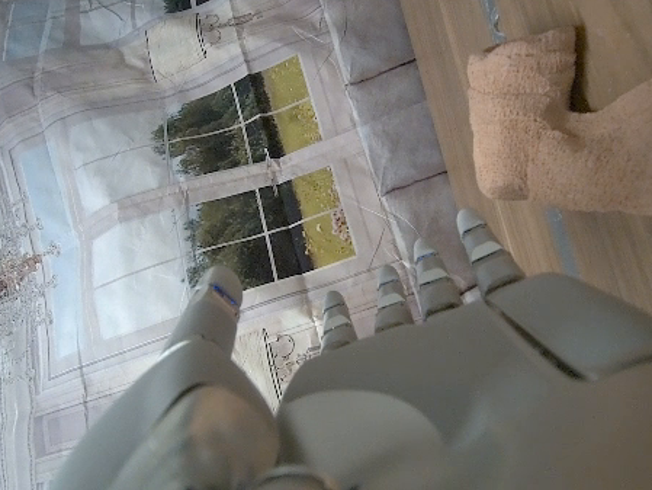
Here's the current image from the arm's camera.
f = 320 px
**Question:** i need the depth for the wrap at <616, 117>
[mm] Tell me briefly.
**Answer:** Maybe 143 mm.

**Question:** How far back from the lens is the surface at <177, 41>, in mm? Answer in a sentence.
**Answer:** Its depth is about 625 mm.

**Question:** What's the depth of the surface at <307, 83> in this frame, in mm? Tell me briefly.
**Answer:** Roughly 559 mm from the viewpoint.

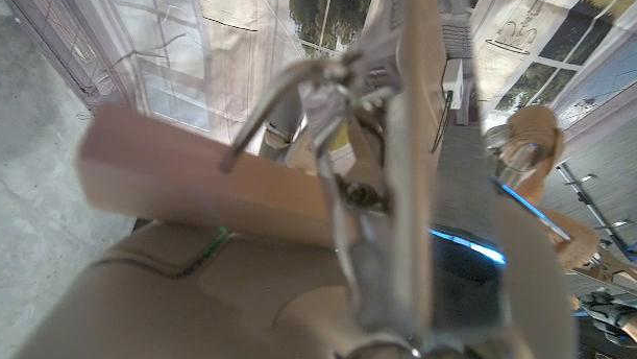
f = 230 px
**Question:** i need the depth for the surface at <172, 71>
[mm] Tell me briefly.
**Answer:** Maybe 599 mm.

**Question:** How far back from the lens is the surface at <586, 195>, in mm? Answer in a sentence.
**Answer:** Its depth is about 1478 mm.

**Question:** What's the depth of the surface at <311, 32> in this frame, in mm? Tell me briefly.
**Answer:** Roughly 490 mm from the viewpoint.

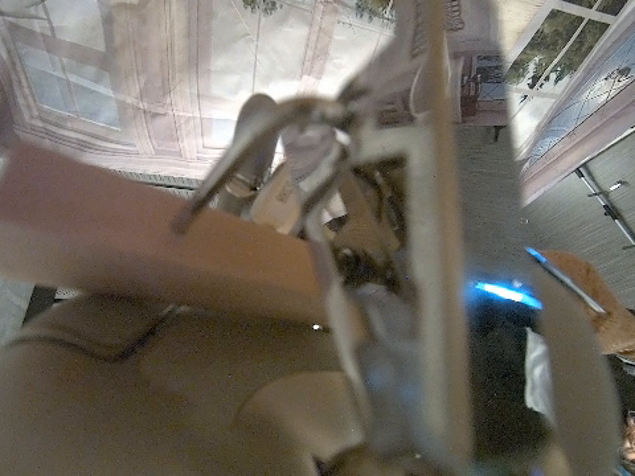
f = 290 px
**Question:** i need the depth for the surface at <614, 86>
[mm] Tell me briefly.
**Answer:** Maybe 731 mm.

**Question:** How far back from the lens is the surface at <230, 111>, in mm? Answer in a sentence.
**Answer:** Its depth is about 589 mm.

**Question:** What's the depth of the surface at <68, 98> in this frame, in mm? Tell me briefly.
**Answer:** Roughly 572 mm from the viewpoint.

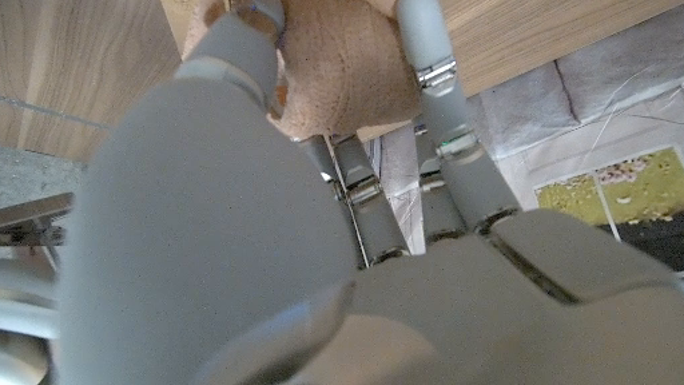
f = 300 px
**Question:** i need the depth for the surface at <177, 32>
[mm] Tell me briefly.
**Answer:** Maybe 285 mm.

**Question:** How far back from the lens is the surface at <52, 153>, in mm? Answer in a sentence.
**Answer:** Its depth is about 670 mm.

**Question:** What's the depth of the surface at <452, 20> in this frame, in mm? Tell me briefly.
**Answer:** Roughly 365 mm from the viewpoint.

